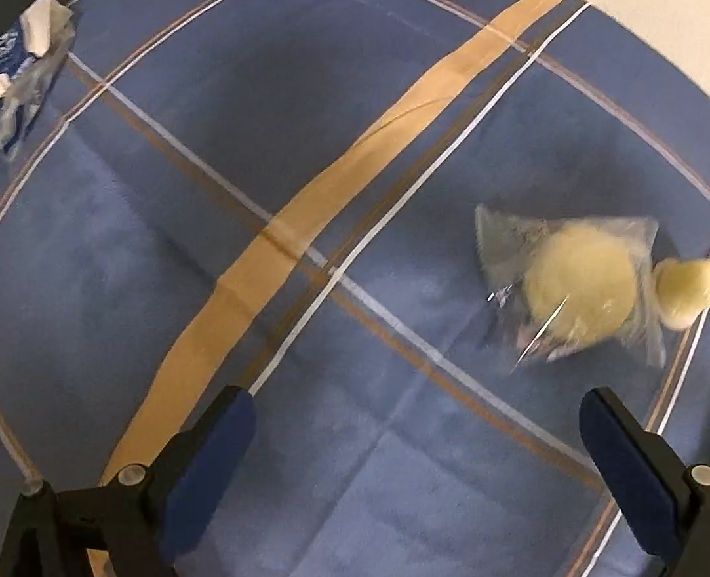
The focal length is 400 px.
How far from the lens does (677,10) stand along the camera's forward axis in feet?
0.717

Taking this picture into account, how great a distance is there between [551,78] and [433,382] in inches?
8.97

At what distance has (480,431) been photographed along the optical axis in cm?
16.6

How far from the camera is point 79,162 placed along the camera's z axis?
0.207 meters

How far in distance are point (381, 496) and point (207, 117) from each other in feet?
0.733

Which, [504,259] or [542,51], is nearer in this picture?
[504,259]

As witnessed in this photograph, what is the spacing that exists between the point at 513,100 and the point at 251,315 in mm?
204

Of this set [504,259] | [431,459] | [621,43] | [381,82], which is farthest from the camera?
[621,43]

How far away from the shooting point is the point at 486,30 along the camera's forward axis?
0.818 ft

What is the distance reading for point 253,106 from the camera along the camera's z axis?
0.218 m

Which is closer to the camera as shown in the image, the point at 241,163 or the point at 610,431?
the point at 610,431

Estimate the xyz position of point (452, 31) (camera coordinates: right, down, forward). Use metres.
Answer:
(0.066, -0.190, 0.247)

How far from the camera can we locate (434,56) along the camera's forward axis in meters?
0.236

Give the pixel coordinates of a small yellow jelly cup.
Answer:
(689, 290)

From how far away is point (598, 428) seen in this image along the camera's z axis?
0.085m

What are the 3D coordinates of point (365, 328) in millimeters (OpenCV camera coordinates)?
(5, 18, 180)

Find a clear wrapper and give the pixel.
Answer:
[574, 290]

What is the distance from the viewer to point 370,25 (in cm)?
24.6

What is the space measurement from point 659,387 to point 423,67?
24.5 cm
